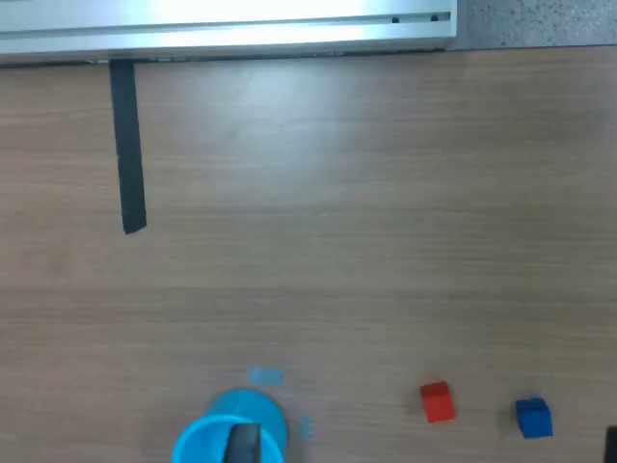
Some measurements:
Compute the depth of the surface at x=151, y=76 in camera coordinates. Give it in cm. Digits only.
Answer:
54.1
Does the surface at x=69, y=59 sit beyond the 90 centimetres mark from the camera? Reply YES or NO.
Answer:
NO
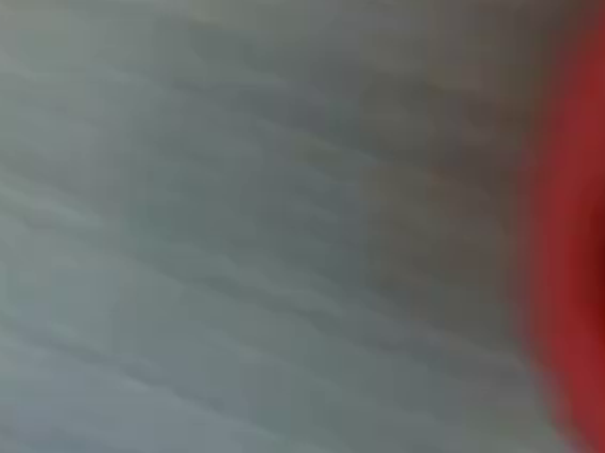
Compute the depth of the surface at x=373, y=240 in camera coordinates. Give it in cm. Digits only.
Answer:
24.1
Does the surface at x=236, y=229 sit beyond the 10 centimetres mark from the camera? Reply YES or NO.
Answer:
YES
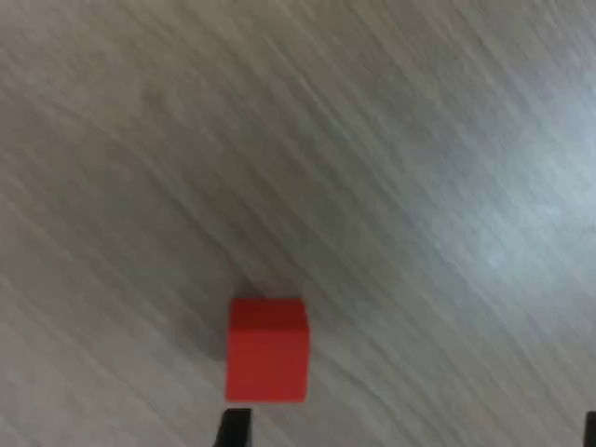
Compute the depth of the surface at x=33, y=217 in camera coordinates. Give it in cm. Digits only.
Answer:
18.3
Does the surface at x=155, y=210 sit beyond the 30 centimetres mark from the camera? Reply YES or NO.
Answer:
NO
